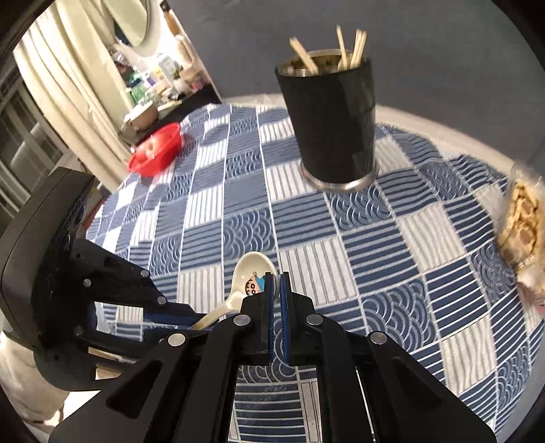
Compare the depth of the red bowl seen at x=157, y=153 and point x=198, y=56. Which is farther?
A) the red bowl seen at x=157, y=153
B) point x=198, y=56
B
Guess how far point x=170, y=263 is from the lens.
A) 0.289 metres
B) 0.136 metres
A
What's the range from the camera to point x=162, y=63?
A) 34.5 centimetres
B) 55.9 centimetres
B
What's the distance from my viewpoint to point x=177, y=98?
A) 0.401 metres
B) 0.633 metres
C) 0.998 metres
B
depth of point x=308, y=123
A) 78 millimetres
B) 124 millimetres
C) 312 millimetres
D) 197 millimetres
D
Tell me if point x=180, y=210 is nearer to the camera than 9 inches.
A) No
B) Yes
A
